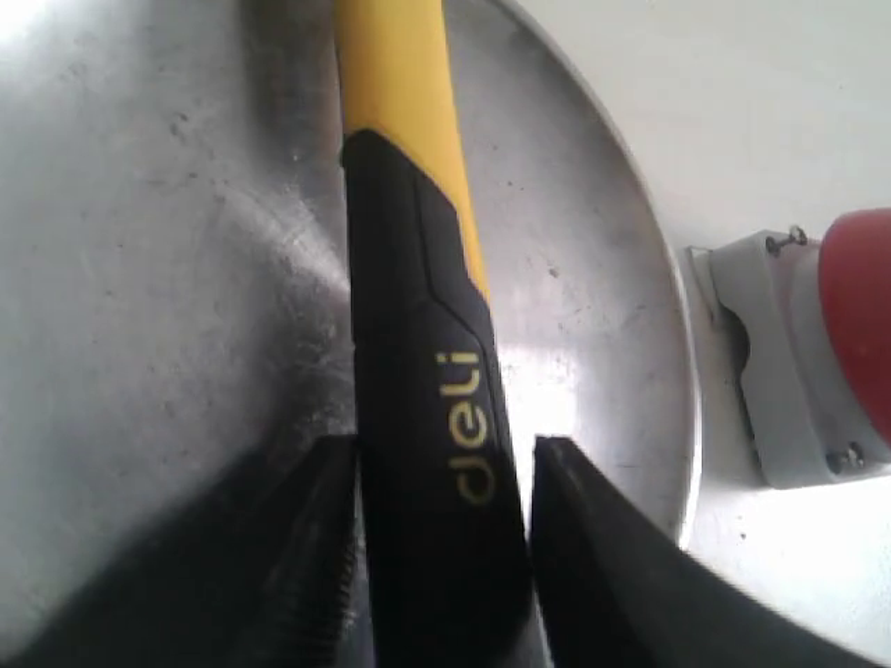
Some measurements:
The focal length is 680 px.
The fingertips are 3.2 centimeters off the table.
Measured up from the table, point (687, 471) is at 1.6 centimeters.
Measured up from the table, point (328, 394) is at 0.0 centimeters.
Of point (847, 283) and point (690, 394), point (690, 394) is lower.
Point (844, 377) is 3.6 centimeters above the table.
